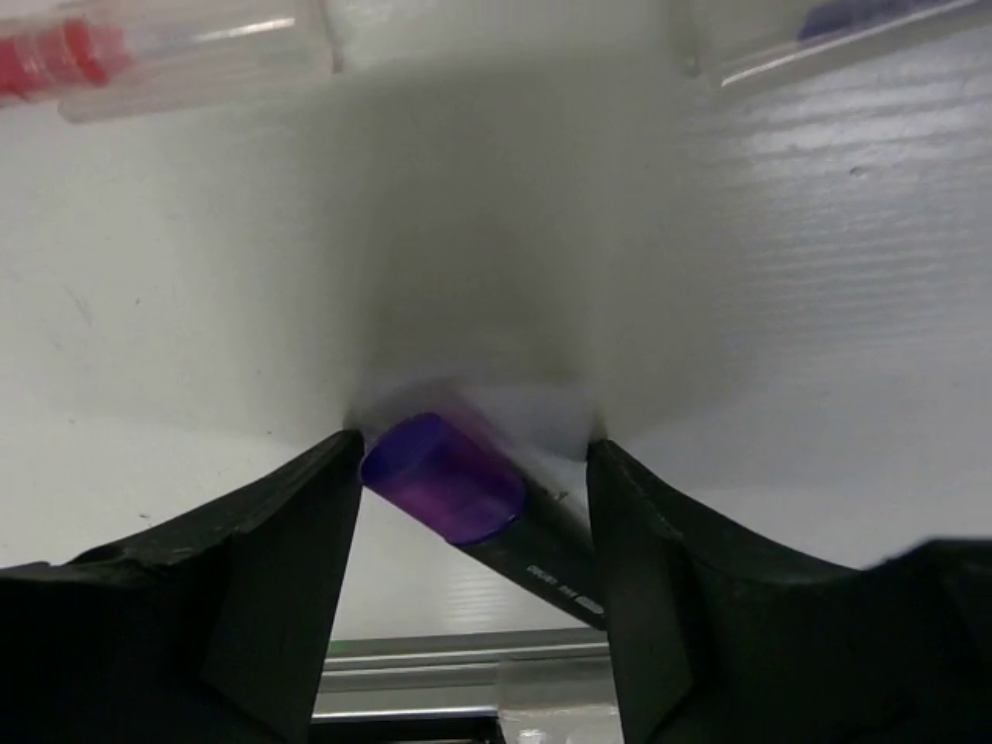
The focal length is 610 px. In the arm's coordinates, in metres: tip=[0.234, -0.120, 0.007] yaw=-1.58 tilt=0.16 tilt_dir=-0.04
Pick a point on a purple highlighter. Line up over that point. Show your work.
Purple highlighter: at (428, 468)
Spot straight below the gripper: (471, 445)
Gap right in the picture: about -0.009 m
Gap up in the picture: about 0.010 m, after correcting for the viewing angle (in raw pixels, the point is below the landing spot)
Picture right, in the arm's axes = (cos(yaw), sin(yaw)) = (cos(-1.58), sin(-1.58)) = (-0.009, -1.000)
Picture up, in the arm's axes = (-sin(yaw), cos(yaw)) = (1.000, -0.009)
Move = gap right * picture right + gap up * picture up = -0.009 * (-0.009, -1.000) + 0.010 * (1.000, -0.009) = (0.010, 0.009) m
Goal = tip + move = (0.234, -0.120) + (0.010, 0.009) = (0.244, -0.111) m
Length of the move = sqrt(0.010^2 + 0.009^2) = 0.013 m
Lined up to begin with (within 0.02 m)? 0.013 < 0.02, so yes
